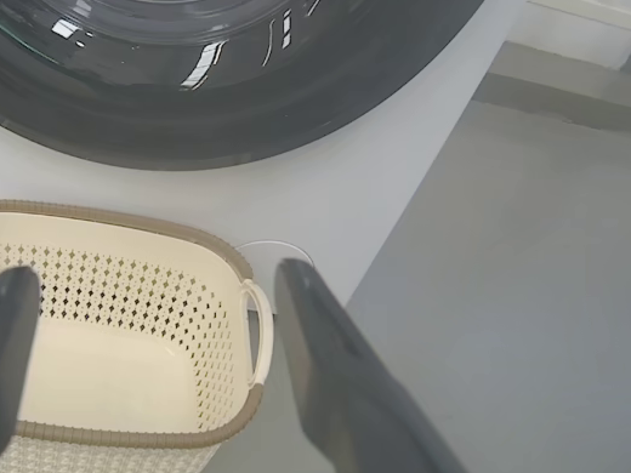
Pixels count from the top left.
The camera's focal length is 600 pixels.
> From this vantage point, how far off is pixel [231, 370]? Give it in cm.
approx. 49 centimetres
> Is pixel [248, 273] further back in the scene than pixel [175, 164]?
yes
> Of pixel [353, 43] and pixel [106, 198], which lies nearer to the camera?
pixel [353, 43]
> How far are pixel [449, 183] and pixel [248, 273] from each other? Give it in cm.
approx. 61 centimetres
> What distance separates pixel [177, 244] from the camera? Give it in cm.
approx. 53 centimetres
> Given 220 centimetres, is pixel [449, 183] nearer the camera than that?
yes
